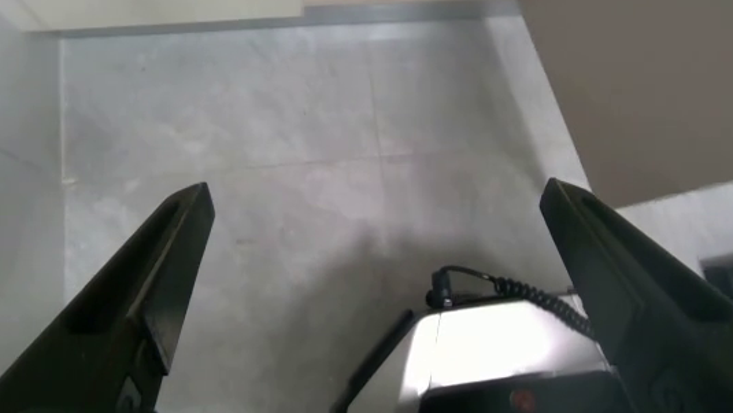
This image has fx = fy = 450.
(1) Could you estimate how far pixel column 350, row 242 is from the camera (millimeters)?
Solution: Pixel column 350, row 242 sits about 783 millimeters away.
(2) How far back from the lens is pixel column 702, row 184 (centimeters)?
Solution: It's 55.2 centimeters away.
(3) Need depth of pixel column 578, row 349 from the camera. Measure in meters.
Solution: 0.574 meters or so.
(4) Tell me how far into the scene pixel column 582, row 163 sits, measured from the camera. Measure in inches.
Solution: 29.3 inches, roughly.
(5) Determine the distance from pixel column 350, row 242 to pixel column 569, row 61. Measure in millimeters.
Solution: About 455 millimeters, straight-line.
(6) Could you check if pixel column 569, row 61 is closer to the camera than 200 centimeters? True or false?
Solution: true
